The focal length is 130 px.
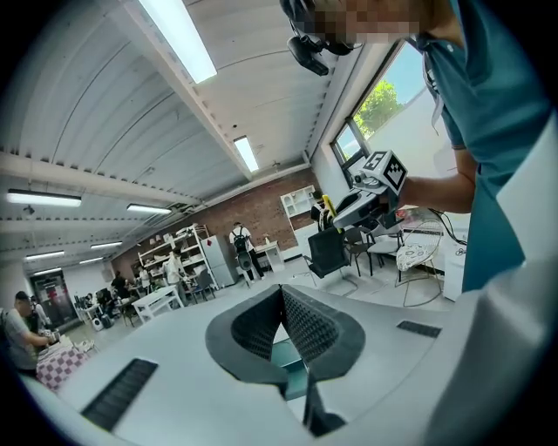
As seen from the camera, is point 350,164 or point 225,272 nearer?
point 350,164

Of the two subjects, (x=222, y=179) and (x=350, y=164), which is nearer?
(x=350, y=164)

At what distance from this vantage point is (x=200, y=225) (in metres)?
4.337

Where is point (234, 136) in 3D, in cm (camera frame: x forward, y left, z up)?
(218.6, 88.1, 167.5)

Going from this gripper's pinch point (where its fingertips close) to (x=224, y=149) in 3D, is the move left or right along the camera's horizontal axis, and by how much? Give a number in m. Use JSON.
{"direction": "left", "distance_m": 1.037}

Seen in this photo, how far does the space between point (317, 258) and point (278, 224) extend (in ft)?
9.065

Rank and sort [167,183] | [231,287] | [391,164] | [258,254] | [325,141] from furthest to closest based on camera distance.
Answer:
[258,254]
[231,287]
[325,141]
[167,183]
[391,164]

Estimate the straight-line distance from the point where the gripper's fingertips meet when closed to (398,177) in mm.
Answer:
274

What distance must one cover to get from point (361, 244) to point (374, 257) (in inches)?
20.37

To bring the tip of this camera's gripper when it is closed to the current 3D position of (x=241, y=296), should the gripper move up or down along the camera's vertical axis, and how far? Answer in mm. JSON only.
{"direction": "down", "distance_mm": 1669}

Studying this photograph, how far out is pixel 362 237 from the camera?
2501 millimetres

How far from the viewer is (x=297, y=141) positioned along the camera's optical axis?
124.58 inches

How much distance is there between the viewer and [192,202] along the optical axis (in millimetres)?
3894

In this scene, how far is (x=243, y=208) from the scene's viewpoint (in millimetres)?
4395

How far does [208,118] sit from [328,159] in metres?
2.891

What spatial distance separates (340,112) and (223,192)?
419.8cm

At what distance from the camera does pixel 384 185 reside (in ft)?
0.675

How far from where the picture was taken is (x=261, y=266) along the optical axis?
13.957 feet

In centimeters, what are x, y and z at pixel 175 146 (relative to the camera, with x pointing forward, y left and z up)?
(167.9, 176.7, 129.0)

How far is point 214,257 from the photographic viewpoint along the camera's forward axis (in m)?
3.666

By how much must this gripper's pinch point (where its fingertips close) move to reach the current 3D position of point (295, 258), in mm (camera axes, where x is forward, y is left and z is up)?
(4327, -482, -1157)

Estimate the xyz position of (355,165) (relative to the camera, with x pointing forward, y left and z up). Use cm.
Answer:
(283.1, -182.0, 140.9)

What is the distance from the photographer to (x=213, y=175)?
3.189m

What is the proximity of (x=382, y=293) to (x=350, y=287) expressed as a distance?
530mm

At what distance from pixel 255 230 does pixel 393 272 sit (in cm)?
389.6

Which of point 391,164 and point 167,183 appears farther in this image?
point 167,183

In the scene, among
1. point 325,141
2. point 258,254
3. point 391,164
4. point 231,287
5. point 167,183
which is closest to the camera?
point 391,164
